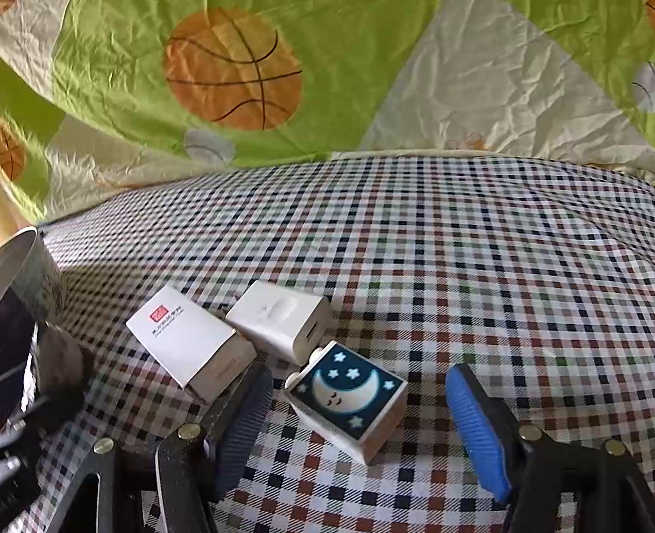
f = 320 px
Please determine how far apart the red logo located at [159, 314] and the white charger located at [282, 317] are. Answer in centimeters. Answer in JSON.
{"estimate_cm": 8}
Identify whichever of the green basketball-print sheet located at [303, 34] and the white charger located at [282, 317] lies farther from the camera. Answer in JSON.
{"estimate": "green basketball-print sheet"}
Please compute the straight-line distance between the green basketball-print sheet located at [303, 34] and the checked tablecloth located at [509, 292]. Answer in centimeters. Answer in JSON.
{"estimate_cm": 29}
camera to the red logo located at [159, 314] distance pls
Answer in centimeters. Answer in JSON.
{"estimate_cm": 17}
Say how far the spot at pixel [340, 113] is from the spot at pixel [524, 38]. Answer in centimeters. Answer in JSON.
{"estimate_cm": 21}
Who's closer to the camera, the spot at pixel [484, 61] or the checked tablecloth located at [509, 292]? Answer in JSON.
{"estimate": "checked tablecloth located at [509, 292]"}
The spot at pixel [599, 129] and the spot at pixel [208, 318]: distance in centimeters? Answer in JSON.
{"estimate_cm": 42}
